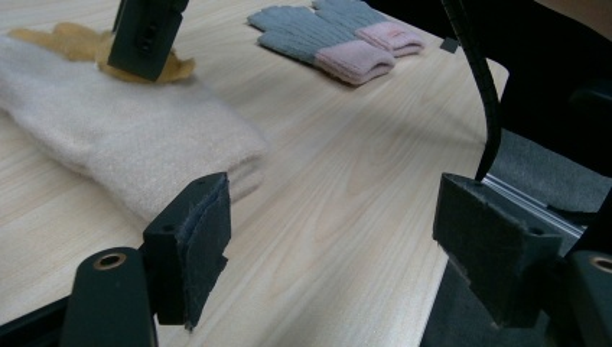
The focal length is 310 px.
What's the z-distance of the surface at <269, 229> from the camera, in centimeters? Somewhere near 17.3cm.
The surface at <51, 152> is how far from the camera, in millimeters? 155mm.
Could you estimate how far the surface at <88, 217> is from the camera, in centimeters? Approximately 15.7cm.
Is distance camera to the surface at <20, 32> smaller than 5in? nope
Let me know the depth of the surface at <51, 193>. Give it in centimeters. 16.2cm.
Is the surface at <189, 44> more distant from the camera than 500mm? nope
